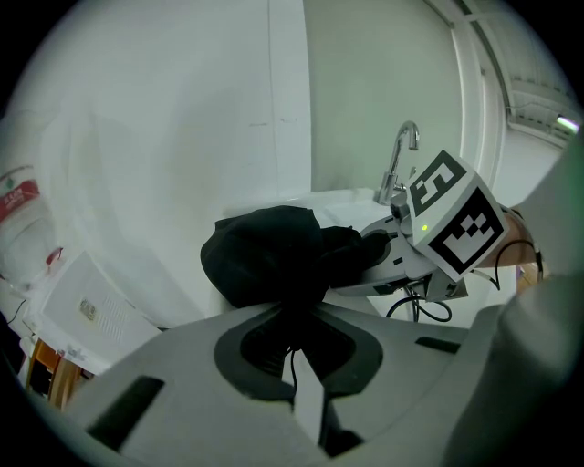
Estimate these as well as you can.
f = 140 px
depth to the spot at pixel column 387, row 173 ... 0.371 meters
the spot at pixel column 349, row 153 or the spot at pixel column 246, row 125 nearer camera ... the spot at pixel column 246, row 125
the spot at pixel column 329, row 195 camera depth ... 0.402 meters
